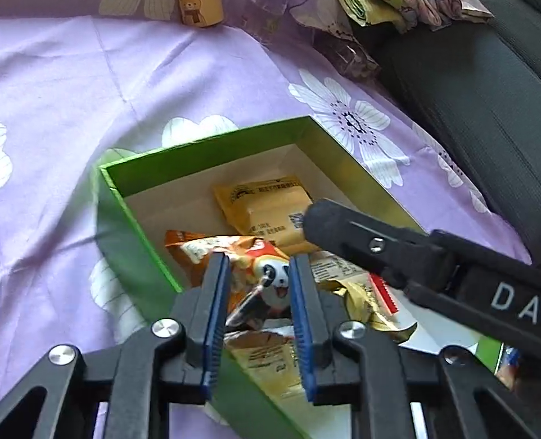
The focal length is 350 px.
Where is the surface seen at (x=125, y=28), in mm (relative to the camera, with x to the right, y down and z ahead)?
(-190, -243, 369)

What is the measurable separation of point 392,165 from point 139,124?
366 mm

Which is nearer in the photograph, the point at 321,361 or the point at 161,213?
the point at 321,361

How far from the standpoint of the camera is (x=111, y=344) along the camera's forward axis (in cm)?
17.8

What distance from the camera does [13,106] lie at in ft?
0.75

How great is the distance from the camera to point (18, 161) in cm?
20.9

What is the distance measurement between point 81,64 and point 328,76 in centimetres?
44.5

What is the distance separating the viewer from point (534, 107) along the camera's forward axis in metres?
0.59

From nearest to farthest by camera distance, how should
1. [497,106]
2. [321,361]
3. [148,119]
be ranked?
[321,361] → [148,119] → [497,106]

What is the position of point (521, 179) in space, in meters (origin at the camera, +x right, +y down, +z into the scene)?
(0.539, -0.068, 0.596)

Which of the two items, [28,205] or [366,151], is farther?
[366,151]

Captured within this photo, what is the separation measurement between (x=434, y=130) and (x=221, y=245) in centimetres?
68.3

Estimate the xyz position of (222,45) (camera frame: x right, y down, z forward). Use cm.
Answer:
(-6.9, -24.9, 44.7)

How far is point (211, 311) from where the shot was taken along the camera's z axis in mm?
92

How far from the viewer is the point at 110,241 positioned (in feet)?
0.62

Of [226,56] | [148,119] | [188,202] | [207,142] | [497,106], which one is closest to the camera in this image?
[207,142]

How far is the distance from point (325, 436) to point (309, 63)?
1.902ft

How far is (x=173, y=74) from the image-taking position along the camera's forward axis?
346 mm

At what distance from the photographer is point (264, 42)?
524 mm

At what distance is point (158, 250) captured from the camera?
0.751 feet

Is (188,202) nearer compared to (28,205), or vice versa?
(28,205)

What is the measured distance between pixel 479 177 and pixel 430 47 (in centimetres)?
33.8

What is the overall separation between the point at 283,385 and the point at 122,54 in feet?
1.19
